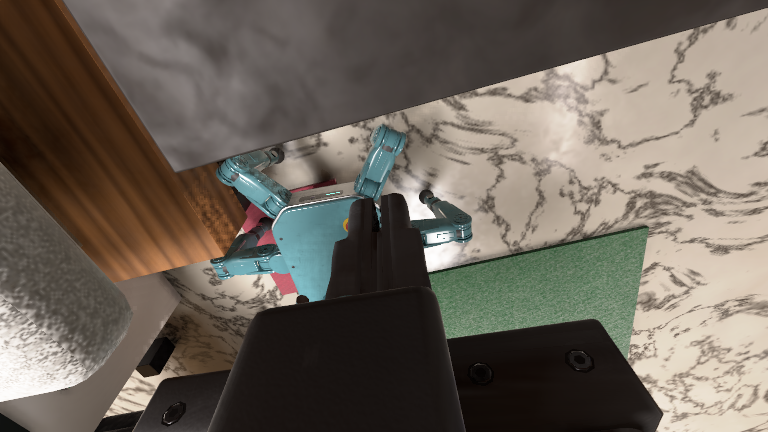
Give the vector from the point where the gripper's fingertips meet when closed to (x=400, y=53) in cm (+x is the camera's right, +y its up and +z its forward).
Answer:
(0.9, 8.9, 2.5)

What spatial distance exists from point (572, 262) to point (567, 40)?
3.999ft

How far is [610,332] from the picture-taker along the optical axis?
142.8 cm

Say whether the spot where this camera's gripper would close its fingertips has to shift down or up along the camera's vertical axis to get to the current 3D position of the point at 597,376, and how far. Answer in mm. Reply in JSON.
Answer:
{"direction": "down", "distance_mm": 25}

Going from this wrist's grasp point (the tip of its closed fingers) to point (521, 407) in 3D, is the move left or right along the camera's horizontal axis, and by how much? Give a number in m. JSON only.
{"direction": "right", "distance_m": 0.024}

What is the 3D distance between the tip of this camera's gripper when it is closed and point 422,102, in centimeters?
8.1

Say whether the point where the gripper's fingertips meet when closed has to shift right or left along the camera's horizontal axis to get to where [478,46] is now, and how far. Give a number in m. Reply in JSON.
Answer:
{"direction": "right", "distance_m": 0.051}

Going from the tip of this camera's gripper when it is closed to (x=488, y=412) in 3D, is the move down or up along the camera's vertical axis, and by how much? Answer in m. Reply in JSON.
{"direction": "down", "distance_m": 0.030}

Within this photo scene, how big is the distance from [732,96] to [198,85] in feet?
4.355

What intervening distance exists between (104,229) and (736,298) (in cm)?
213.5

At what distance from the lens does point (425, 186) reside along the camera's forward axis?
1077mm

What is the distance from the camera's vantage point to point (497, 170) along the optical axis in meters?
1.052

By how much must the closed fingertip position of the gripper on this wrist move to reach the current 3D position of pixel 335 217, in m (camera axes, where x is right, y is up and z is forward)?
(-0.115, -0.001, 0.660)

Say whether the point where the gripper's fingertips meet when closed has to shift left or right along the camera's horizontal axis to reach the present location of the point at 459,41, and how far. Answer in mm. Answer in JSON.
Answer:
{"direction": "right", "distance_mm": 40}

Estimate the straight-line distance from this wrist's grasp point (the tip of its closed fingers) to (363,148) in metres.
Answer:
0.875

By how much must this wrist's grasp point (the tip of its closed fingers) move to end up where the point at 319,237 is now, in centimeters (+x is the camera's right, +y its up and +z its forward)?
(-15.8, -5.0, 69.0)

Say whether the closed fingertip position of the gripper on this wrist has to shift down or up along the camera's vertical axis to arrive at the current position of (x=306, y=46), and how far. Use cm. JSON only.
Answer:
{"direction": "up", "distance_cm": 9.1}

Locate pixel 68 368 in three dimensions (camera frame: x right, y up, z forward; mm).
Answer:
(-468, -226, 510)

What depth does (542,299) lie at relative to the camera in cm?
132.0

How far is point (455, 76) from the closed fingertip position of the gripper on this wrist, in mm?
94
